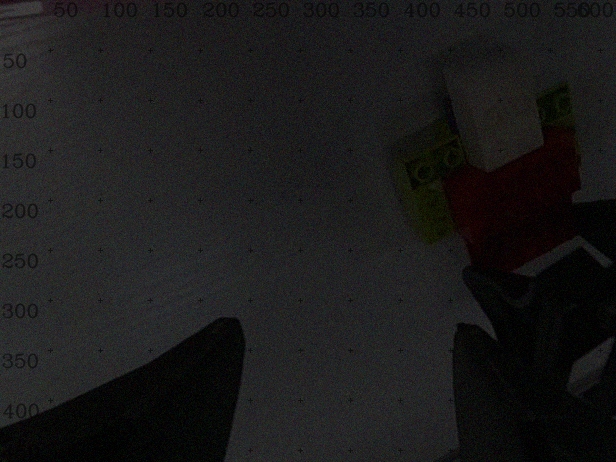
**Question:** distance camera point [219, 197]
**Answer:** Close to 28.6 centimetres.

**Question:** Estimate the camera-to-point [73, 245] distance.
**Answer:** I'd estimate 27.4 centimetres.

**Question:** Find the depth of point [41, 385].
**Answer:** Around 29.2 centimetres.

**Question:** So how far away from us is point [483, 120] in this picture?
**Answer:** Approximately 26.9 centimetres.

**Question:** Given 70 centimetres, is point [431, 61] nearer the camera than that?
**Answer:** Yes.

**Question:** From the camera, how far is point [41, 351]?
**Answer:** Point [41, 351] sits about 28.6 centimetres away.

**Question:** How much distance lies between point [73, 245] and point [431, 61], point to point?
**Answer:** It's about 18.9 centimetres.

